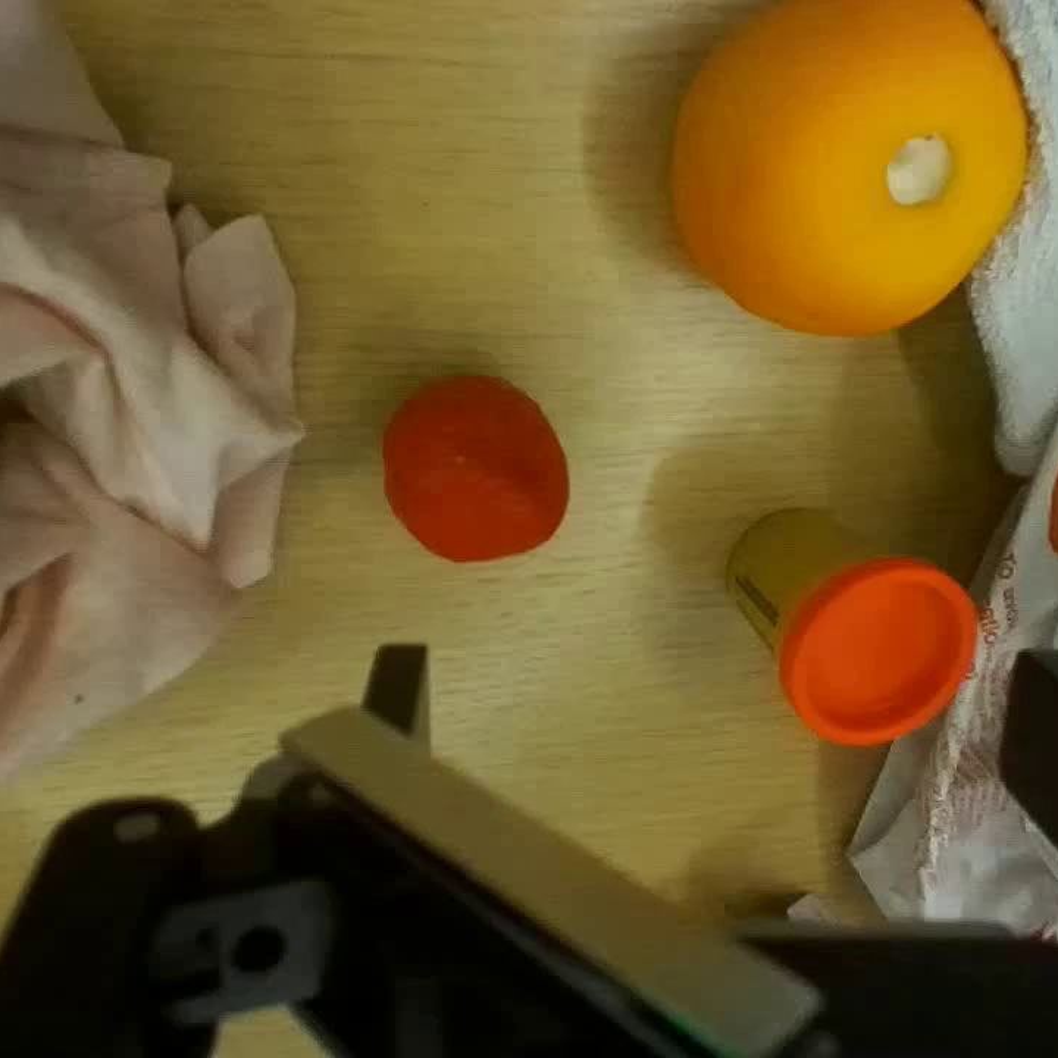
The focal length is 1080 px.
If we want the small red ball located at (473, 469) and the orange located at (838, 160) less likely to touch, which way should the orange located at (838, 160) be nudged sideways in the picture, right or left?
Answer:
right
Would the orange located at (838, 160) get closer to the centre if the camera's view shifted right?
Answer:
yes
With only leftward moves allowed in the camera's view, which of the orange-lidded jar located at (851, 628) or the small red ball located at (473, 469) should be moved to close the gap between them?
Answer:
the orange-lidded jar
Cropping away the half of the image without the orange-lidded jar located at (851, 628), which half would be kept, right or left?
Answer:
right
